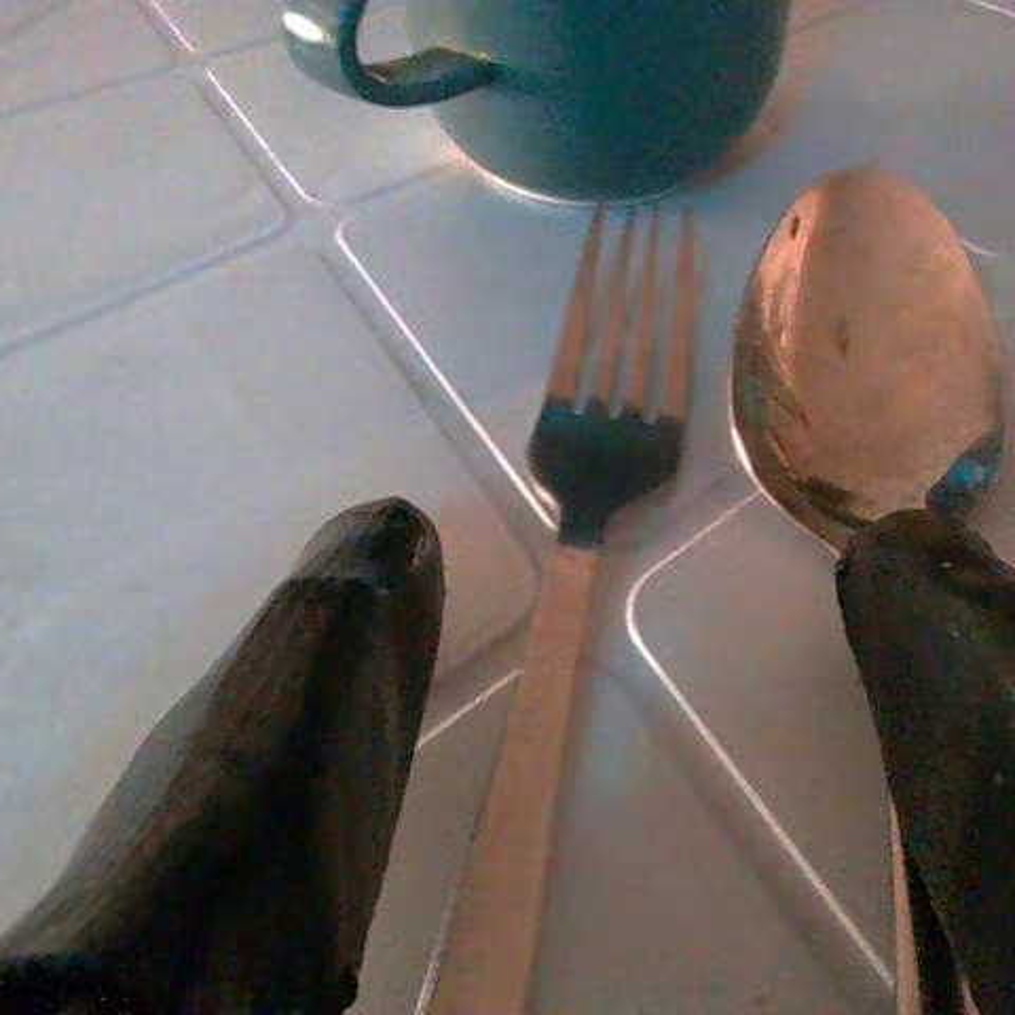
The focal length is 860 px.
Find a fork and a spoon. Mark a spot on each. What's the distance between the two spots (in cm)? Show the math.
Fork: at (569, 574), depth ≈ 11.7 cm
Spoon: at (870, 360), depth ≈ 12.0 cm
Gap across the image ≈ 5.1 cm
Depth gap = 12.0 - 11.7 = 0.3 cm
Straight-line distance = √(gap across the image² + depth gap²) = √(5.1² + 0.3²) = 5.1 cm
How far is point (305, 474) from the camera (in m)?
0.129
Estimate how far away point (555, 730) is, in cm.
10.3
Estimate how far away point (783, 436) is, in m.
0.117
